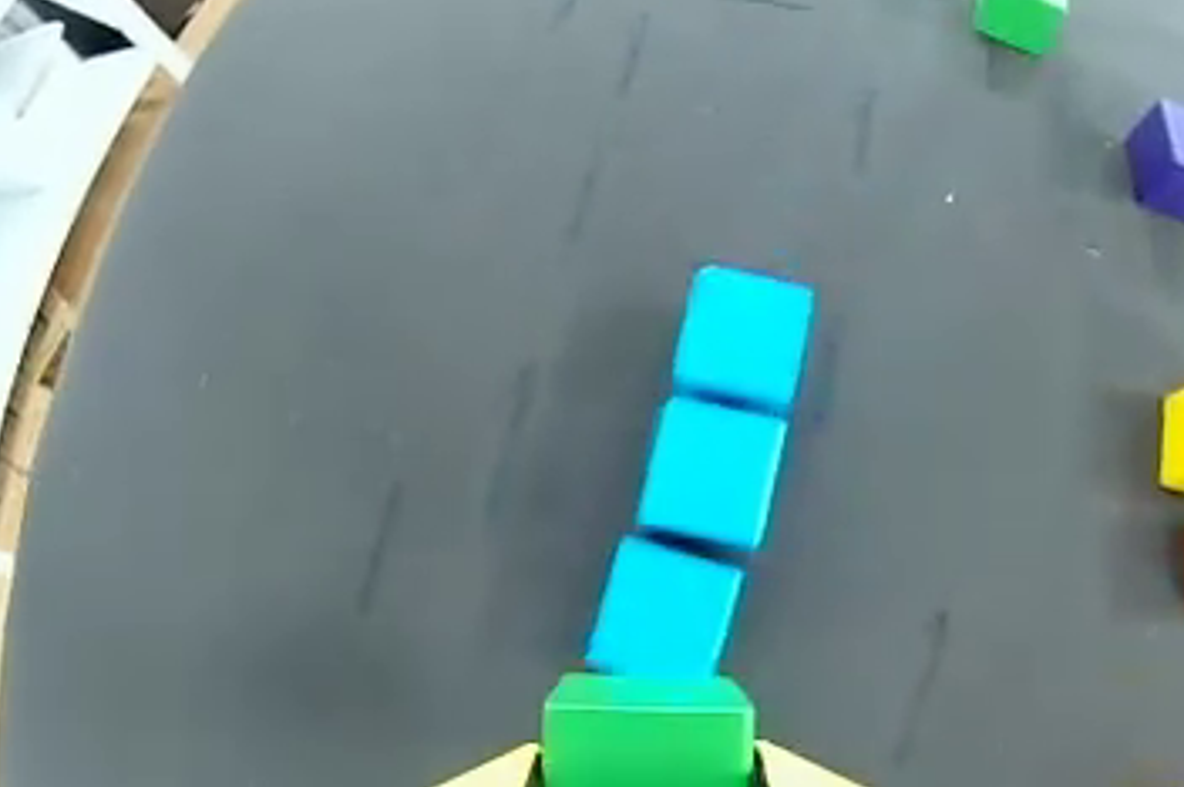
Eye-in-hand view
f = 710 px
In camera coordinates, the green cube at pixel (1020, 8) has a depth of 188 millimetres.
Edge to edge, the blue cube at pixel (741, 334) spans 31 millimetres.
